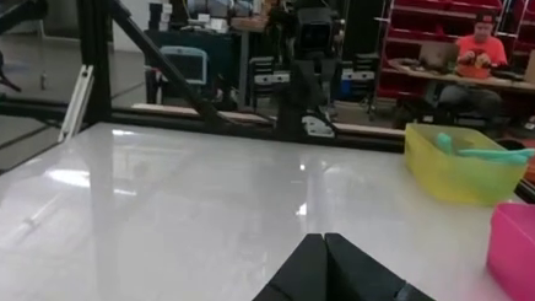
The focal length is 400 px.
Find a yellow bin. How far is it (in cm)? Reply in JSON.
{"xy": [459, 178], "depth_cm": 54.2}
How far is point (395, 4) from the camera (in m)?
4.073
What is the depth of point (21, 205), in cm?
43.7
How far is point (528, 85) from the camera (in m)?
2.974
